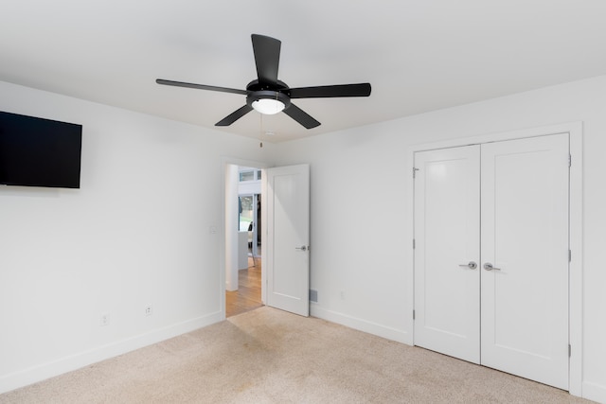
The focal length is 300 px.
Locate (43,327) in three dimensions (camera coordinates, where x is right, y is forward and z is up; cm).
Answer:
(-228, 268, -111)

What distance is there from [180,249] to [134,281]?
0.59 meters

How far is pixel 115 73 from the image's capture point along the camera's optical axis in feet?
7.78

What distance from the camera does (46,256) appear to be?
2.71m

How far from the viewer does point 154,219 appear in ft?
11.3

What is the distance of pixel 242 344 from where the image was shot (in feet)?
10.9

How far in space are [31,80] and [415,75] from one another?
312 cm

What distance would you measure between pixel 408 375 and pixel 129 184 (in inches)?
132

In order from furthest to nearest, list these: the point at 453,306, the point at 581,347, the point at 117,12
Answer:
the point at 453,306
the point at 581,347
the point at 117,12

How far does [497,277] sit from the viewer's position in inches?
113

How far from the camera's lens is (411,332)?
336 centimetres

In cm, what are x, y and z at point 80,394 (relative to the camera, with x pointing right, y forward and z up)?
(-179, 246, -155)

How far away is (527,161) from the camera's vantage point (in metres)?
2.72

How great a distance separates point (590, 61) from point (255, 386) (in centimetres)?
356

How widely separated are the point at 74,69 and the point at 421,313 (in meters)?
3.89

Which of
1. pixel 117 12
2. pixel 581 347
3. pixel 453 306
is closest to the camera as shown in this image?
pixel 117 12

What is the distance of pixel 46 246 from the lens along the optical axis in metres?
2.71

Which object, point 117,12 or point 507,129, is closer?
point 117,12

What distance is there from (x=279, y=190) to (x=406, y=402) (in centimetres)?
304

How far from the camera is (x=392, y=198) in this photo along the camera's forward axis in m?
3.55

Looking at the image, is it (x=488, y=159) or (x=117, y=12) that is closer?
(x=117, y=12)

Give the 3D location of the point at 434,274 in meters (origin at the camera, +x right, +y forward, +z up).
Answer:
(1.40, 3.25, -0.78)

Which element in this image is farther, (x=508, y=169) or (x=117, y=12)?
(x=508, y=169)
